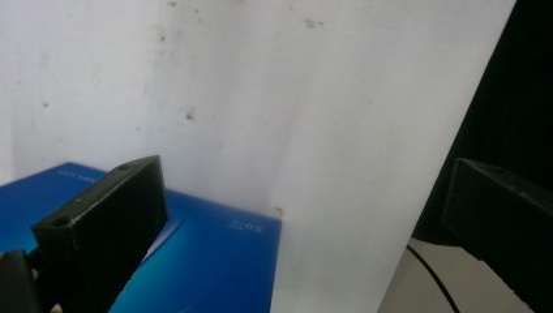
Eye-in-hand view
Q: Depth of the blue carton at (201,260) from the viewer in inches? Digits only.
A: 8.7
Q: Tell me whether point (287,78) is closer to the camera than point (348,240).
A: Yep
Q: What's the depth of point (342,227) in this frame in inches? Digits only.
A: 12.0
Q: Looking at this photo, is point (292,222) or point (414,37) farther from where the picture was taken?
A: point (292,222)
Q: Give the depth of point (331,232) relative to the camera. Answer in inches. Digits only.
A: 12.1
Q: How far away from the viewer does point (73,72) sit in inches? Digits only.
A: 11.0
